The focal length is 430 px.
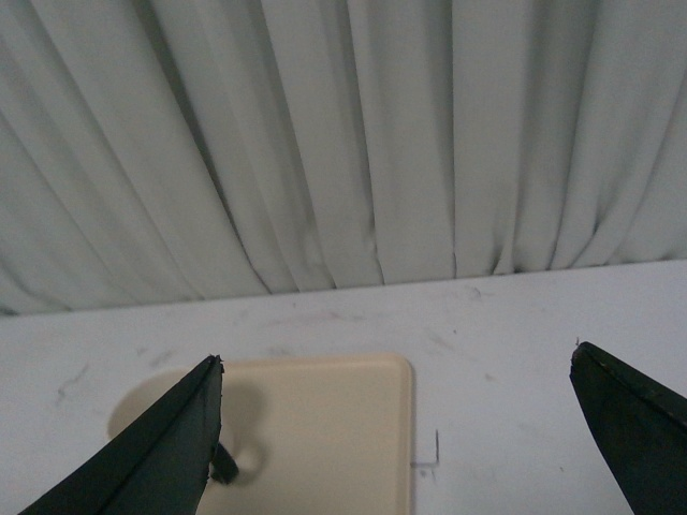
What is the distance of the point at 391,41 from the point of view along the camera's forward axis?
0.409m

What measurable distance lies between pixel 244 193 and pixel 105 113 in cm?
17.5

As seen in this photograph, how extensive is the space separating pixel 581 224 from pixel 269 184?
14.66 inches

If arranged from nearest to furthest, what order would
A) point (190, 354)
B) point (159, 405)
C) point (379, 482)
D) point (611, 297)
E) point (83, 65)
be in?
point (159, 405) < point (379, 482) < point (83, 65) < point (611, 297) < point (190, 354)

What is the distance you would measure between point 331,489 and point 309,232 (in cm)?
30.7

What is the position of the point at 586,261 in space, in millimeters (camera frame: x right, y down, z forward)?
(313, -2, 549)

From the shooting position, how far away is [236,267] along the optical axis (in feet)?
2.044

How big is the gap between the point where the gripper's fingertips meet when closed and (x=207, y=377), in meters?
0.038

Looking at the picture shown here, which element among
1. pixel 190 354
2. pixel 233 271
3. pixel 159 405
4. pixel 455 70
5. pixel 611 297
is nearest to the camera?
pixel 159 405

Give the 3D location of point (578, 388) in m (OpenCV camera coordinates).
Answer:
(0.053, 0.029, 0.096)

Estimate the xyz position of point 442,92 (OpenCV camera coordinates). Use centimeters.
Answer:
(10.2, -17.7, 44.2)

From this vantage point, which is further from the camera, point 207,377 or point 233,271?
point 233,271

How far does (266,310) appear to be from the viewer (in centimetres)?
62.9

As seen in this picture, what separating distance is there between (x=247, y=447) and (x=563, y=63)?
495 millimetres

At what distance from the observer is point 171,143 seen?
0.495 meters

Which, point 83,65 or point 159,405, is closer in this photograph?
point 159,405

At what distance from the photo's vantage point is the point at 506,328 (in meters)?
0.500

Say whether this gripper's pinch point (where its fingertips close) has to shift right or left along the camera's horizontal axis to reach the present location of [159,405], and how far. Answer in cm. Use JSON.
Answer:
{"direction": "left", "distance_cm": 4.4}

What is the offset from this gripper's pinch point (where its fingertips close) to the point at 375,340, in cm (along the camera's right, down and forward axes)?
(3.0, 7.4, 43.1)

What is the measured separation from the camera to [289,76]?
1.394 ft

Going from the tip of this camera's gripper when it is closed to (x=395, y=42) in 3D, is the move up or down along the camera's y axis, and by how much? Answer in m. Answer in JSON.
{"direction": "up", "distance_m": 0.236}

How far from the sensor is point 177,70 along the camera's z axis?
0.463 meters

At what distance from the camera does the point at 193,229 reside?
57.7 cm

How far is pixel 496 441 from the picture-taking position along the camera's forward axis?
0.386 metres

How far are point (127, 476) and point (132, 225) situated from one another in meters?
0.589

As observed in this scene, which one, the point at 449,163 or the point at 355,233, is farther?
the point at 355,233

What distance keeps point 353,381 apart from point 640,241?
1.278 feet
